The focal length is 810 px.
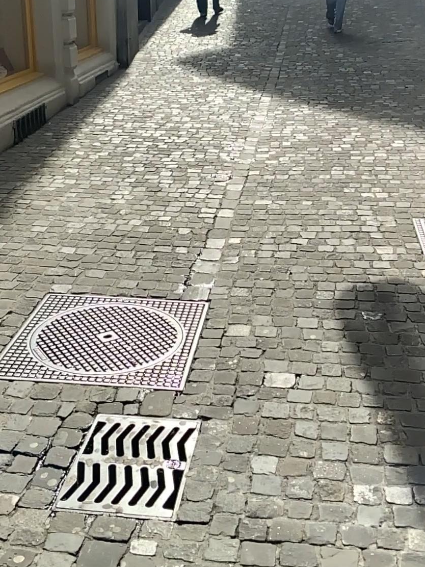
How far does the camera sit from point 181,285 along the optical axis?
412cm

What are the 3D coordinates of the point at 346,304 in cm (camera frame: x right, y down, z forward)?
(63, 10, 384)

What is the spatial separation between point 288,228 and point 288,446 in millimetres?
2127

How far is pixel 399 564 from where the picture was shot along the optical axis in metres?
2.29

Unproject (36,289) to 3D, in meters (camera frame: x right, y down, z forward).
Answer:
(-0.86, 0.03, 4.01)

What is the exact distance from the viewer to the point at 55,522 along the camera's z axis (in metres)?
2.48

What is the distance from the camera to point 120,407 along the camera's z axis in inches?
121

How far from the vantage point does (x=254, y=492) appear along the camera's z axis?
2.61 meters

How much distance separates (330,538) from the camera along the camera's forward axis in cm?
241

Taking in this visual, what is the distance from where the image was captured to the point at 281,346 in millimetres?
3497

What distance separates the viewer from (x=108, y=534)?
2.44 metres

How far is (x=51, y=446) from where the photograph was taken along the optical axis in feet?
9.29

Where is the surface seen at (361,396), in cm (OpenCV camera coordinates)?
(56, 42, 310)
